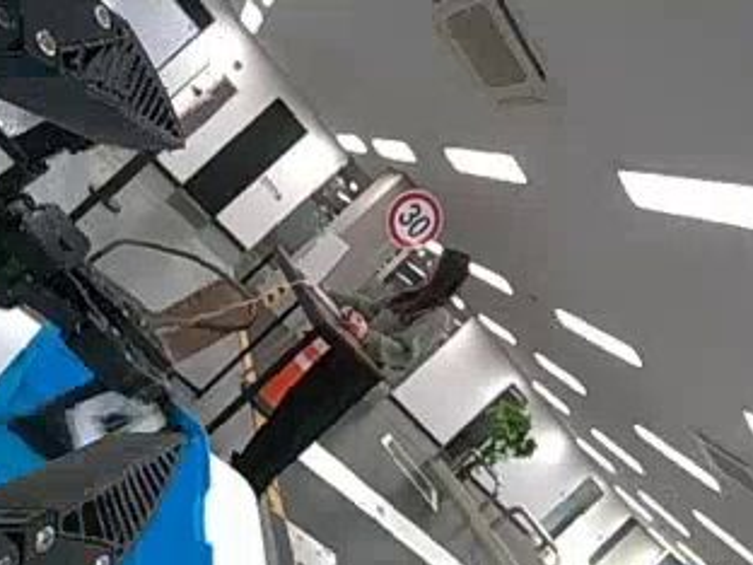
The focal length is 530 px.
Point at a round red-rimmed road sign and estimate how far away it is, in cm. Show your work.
Location: (411, 218)
Edges: (387, 231), (439, 205)
Size in the image = sqrt((439 - 387)**2 + (231 - 205)**2) = 58 px
Physical size ~ 45.6 cm
Depth = focal length * physical size / size in the image = 530 * 45.6 / 58 = 416.7 cm
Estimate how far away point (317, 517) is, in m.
3.183
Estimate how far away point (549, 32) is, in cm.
269.9
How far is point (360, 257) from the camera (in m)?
6.310
